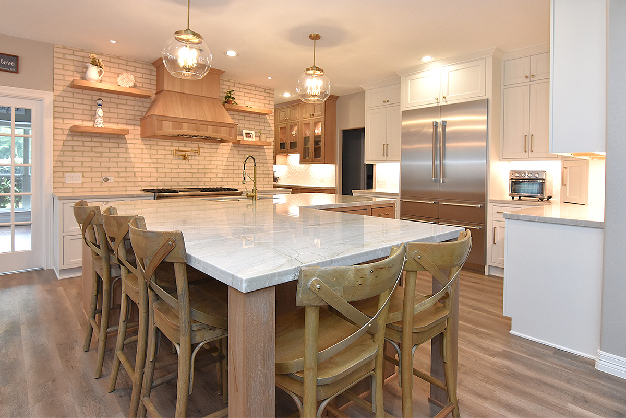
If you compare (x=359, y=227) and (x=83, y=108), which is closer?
(x=359, y=227)

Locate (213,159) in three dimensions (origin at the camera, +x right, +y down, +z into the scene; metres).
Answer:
(-1.59, -0.80, 5.81)

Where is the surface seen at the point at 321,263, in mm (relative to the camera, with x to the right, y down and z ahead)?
(28, 174, 1173)

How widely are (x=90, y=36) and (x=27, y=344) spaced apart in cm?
334

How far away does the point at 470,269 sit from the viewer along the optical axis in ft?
15.0

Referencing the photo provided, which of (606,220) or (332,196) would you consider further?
(332,196)

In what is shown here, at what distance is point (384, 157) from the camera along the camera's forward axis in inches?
229

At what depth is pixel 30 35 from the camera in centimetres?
407

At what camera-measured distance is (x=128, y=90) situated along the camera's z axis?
4.65m

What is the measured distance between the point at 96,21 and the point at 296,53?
2.17 meters

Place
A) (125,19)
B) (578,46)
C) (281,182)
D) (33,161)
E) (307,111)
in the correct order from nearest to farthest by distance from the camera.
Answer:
(578,46), (125,19), (33,161), (307,111), (281,182)

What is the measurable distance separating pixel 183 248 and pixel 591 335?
2579mm

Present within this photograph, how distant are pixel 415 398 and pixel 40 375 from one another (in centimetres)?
209

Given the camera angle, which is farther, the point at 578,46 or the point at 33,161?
the point at 33,161

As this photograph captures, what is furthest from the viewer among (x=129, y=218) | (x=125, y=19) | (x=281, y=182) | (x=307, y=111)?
(x=281, y=182)

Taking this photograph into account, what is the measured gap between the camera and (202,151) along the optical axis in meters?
5.68

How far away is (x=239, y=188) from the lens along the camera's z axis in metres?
6.05

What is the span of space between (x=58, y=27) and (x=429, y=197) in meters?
4.73

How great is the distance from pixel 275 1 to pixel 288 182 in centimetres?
511

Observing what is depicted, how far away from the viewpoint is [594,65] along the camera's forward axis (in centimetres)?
238

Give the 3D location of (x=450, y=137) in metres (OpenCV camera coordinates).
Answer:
(1.77, -0.91, 4.66)

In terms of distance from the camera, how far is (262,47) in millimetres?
4367

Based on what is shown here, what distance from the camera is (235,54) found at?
463cm
